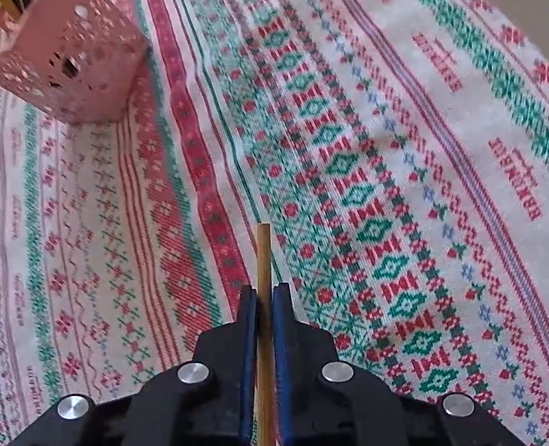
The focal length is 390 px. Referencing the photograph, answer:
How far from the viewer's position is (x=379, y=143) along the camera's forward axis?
0.171 metres

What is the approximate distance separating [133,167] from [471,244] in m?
0.188

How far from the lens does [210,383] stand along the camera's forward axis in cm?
7.6

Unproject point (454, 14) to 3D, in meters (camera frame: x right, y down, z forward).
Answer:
(0.098, -0.111, 0.170)

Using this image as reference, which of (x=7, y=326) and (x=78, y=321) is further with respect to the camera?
(x=7, y=326)

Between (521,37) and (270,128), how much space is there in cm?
14.7

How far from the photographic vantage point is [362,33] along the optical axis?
0.188m

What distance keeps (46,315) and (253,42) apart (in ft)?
0.719

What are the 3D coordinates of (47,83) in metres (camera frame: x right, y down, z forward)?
(-0.134, -0.081, 0.189)

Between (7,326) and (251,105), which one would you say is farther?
(7,326)

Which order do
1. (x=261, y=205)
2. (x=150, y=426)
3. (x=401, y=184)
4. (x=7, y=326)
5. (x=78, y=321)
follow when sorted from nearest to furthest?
(x=150, y=426)
(x=401, y=184)
(x=261, y=205)
(x=78, y=321)
(x=7, y=326)

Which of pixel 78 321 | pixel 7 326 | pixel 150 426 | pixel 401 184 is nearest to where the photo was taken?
pixel 150 426

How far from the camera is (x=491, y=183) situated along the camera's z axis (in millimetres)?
148

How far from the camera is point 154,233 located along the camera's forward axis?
203 mm

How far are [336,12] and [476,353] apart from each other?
190 millimetres

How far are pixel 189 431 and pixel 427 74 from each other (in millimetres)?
178

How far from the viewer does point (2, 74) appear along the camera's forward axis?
0.180 m

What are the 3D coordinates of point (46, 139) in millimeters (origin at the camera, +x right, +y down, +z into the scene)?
(-183, -65, 266)

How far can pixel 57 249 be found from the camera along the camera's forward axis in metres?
0.228

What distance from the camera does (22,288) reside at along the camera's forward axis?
0.232 metres

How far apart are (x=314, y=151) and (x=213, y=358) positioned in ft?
0.395

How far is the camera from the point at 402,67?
0.176 metres

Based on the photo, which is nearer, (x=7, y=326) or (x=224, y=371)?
(x=224, y=371)
